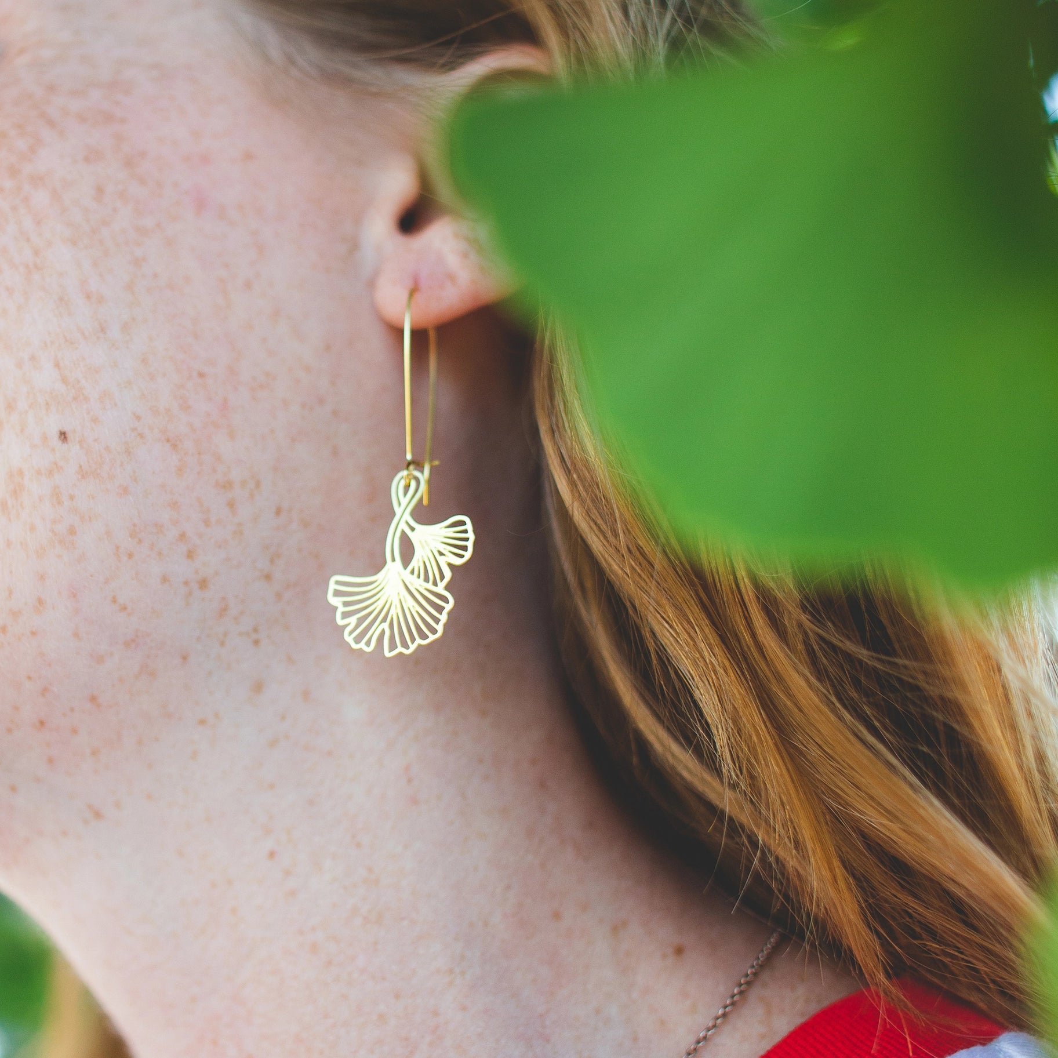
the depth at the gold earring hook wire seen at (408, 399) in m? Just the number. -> 0.227
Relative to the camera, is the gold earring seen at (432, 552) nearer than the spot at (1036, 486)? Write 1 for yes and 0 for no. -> 0
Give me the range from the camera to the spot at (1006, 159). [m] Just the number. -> 0.111
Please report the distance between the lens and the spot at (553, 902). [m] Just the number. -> 0.238
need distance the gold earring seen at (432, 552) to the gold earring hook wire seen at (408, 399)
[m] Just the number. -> 0.026
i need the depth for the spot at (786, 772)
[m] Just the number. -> 0.235
